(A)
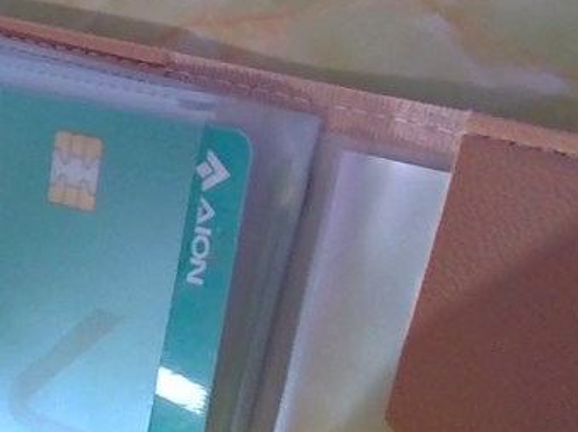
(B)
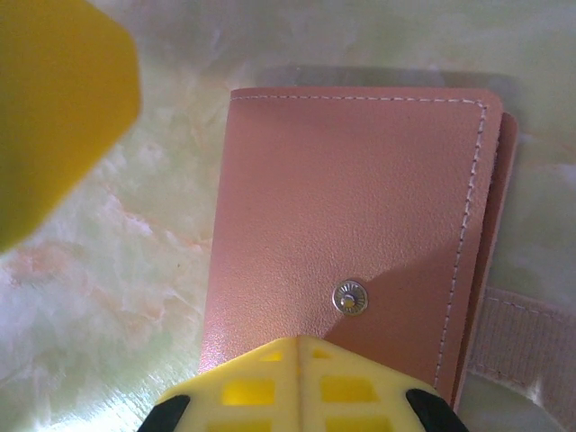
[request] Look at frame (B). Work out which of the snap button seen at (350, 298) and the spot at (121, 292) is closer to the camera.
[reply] Closer: the snap button seen at (350, 298)
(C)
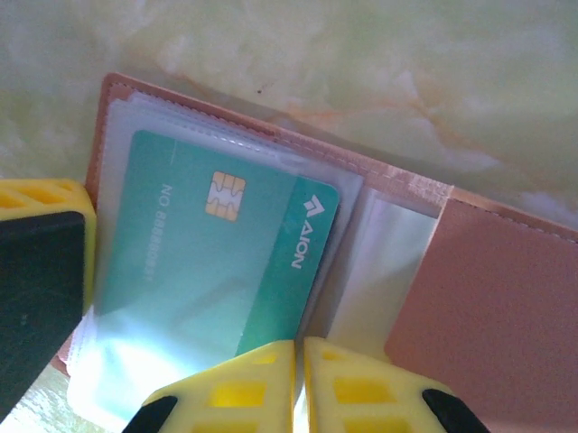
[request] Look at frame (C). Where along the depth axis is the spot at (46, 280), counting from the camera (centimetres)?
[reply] The depth is 7.9 centimeters.
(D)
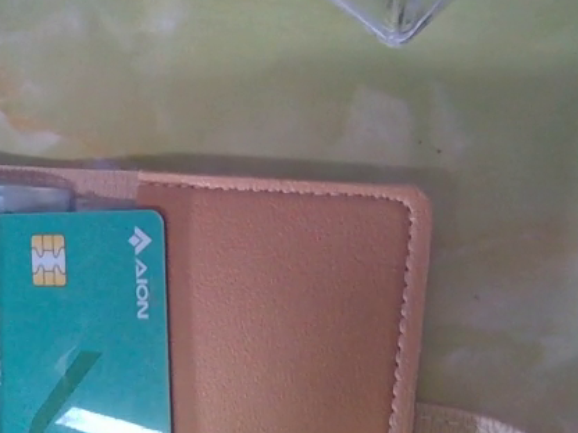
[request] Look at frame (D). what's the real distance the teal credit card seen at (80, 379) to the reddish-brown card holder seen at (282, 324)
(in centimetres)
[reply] roughly 4.7 centimeters
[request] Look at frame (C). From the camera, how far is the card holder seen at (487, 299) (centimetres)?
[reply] Approximately 8.0 centimeters.
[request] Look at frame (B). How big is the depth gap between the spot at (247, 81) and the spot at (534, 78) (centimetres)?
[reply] Depth difference is 4.2 centimeters.
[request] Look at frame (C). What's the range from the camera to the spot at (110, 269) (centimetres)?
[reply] 10.2 centimeters.
